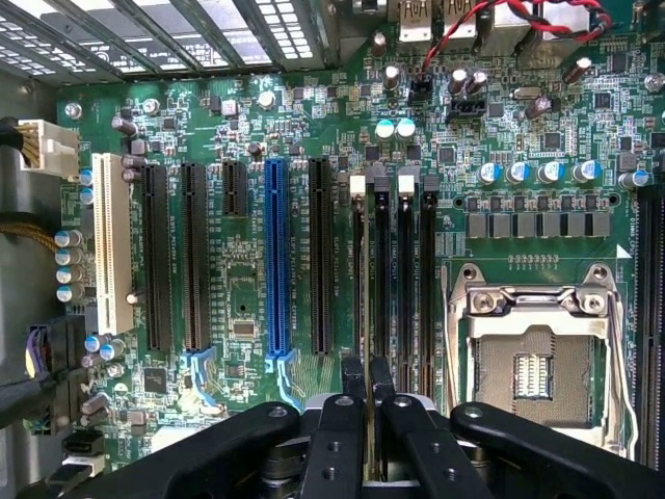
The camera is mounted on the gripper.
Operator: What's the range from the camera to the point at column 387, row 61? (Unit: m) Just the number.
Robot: 0.186
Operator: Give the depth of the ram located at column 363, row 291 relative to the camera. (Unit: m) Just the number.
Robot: 0.186
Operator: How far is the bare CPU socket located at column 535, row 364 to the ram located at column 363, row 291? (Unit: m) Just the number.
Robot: 0.084
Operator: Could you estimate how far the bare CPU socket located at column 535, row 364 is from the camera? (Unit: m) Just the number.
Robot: 0.182
